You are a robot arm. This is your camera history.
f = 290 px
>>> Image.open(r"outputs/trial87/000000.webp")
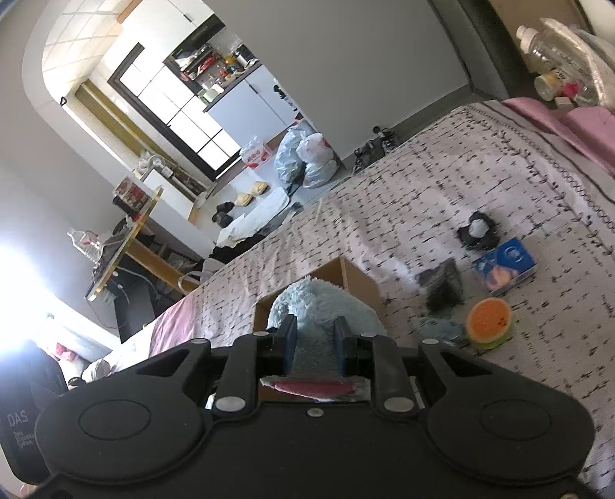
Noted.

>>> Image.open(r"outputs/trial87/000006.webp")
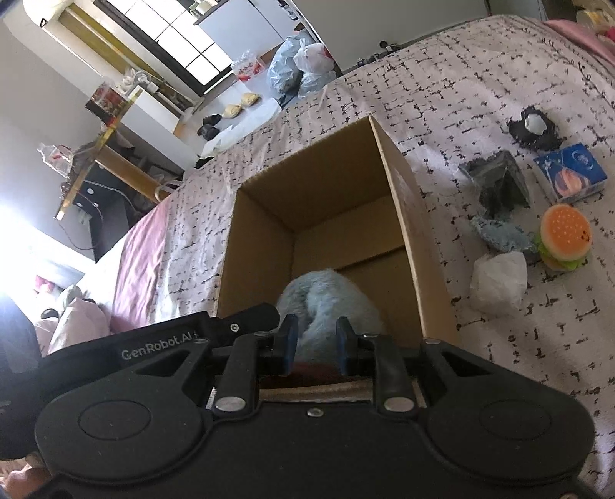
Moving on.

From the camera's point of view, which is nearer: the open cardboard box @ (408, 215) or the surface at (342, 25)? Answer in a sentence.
Of the open cardboard box @ (408, 215) and the surface at (342, 25), the shallower in depth is the open cardboard box @ (408, 215).
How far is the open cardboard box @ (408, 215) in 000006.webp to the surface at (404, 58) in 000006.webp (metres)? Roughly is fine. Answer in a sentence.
The estimated distance from the surface at (404, 58) in 000006.webp to the open cardboard box @ (408, 215) in 000006.webp is 0.40 metres.
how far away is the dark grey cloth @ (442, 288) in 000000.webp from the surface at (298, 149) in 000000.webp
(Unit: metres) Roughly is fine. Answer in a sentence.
The vector from the surface at (298, 149) in 000000.webp to the dark grey cloth @ (442, 288) in 000000.webp has a length of 1.39 metres.
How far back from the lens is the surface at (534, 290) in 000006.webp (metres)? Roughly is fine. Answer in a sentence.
In camera coordinates, the surface at (534, 290) in 000006.webp has a depth of 0.17 metres.
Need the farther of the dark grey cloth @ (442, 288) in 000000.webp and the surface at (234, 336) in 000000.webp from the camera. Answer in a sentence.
Between the dark grey cloth @ (442, 288) in 000000.webp and the surface at (234, 336) in 000000.webp, the more distant from the lens is the surface at (234, 336) in 000000.webp.
